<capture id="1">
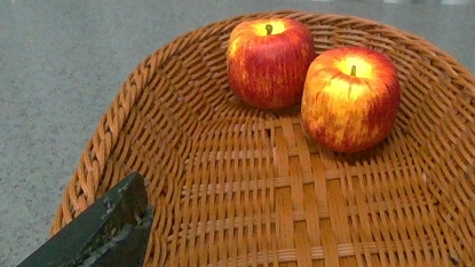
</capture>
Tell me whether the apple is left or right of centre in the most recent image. right
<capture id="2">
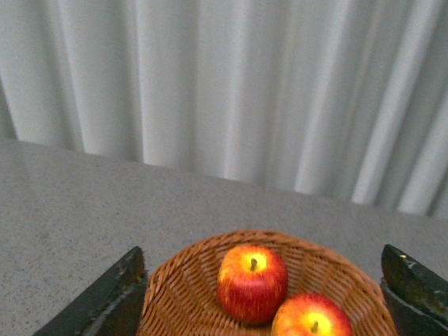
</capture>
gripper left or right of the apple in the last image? left
